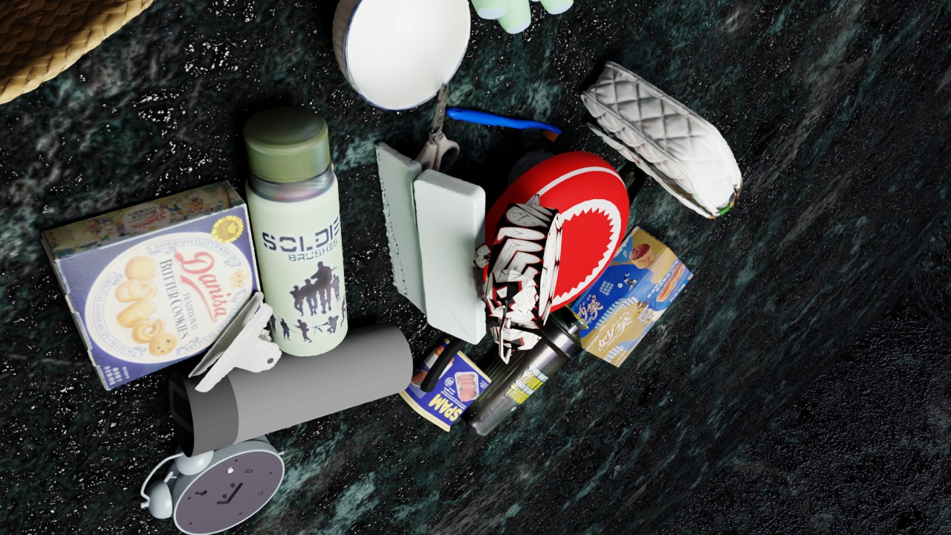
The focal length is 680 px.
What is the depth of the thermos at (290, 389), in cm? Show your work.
Edge pixels: (171, 415), (412, 358)
Physical size across the view ≈ 25.6 cm
Size in the image = sqrt((412 - 171)^2 + (415 - 358)^2) = 248 px
Distance = focal length * physical size / size in the image = 680 * 25.6 / 248 = 70.2 cm
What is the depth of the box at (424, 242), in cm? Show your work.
Edge pixels: (381, 142), (477, 343)
Physical size across the view ≈ 22.2 cm
Size in the image = sqrt((477 - 381)^2 + (343 - 142)^2) = 223 px
Distance = focal length * physical size / size in the image = 680 * 22.2 / 223 = 67.7 cm
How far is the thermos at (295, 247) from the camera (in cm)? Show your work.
Edge pixels: (284, 107), (306, 357)
Physical size across the view ≈ 22.4 cm
Size in the image = sqrt((306 - 284)^2 + (357 - 107)^2) = 251 px
Distance = focal length * physical size / size in the image = 680 * 22.4 / 251 = 60.7 cm
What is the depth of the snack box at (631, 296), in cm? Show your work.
Edge pixels: (666, 246), (583, 349)
Physical size across the view ≈ 21.5 cm
Size in the image = sqrt((666 - 583)^2 + (349 - 246)^2) = 132 px
Distance = focal length * physical size / size in the image = 680 * 21.5 / 132 = 110.8 cm
